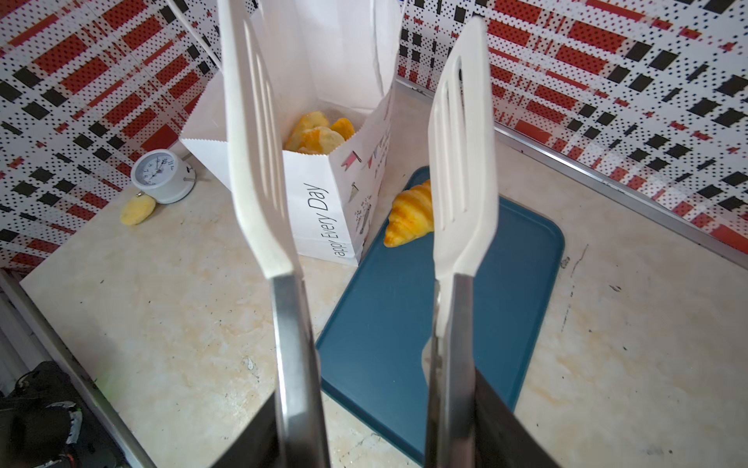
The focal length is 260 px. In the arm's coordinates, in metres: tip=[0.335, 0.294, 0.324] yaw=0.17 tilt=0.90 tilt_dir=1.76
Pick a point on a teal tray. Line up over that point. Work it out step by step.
Teal tray: at (375, 335)
Going straight down, the gripper lands at: (383, 364)
Error right in the picture ≈ -0.011 m
Error up in the picture ≈ 0.035 m
Picture right, in the arm's axes = (cos(yaw), sin(yaw)) = (cos(0.17), sin(0.17)) = (0.986, 0.169)
Picture up, in the arm's axes = (-sin(yaw), cos(yaw)) = (-0.169, 0.986)
Move = error right × picture right + error up × picture up = -0.011 × (0.986, 0.169) + 0.035 × (-0.169, 0.986) = (-0.017, 0.033) m
Goal = tip + move = (0.335, 0.294) + (-0.017, 0.033) = (0.318, 0.327) m
Length of the move = √((-0.017)² + 0.033²) = 0.037 m
Lined up before moving (within 0.02 m)? 0.037 ≥ 0.02, so no
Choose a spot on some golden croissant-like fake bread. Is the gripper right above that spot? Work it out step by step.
Golden croissant-like fake bread: at (411, 217)
Going straight down, the gripper lands at: (383, 364)
Error right in the picture ≈ 0.047 m
Error up in the picture ≈ 0.191 m
Picture right, in the arm's axes = (cos(yaw), sin(yaw)) = (cos(0.17), sin(0.17)) = (0.986, 0.169)
Picture up, in the arm's axes = (-sin(yaw), cos(yaw)) = (-0.169, 0.986)
Move = error right × picture right + error up × picture up = 0.047 × (0.986, 0.169) + 0.191 × (-0.169, 0.986) = (0.014, 0.196) m
Goal = tip + move = (0.335, 0.294) + (0.014, 0.196) = (0.349, 0.490) m
Length of the move = √(0.014² + 0.196²) = 0.196 m
Lined up (within 0.02 m)? 0.196 ≥ 0.02, so no
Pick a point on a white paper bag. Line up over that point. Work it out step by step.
White paper bag: at (328, 43)
Going straight down, the gripper lands at: (383, 364)
Error right in the picture ≈ -0.059 m
Error up in the picture ≈ 0.333 m
Picture right, in the arm's axes = (cos(yaw), sin(yaw)) = (cos(0.17), sin(0.17)) = (0.986, 0.169)
Picture up, in the arm's axes = (-sin(yaw), cos(yaw)) = (-0.169, 0.986)
Move = error right × picture right + error up × picture up = -0.059 × (0.986, 0.169) + 0.333 × (-0.169, 0.986) = (-0.114, 0.318) m
Goal = tip + move = (0.335, 0.294) + (-0.114, 0.318) = (0.221, 0.612) m
Length of the move = √((-0.114)² + 0.318²) = 0.338 m
Lined up before moving (within 0.02 m)? 0.338 ≥ 0.02, so no
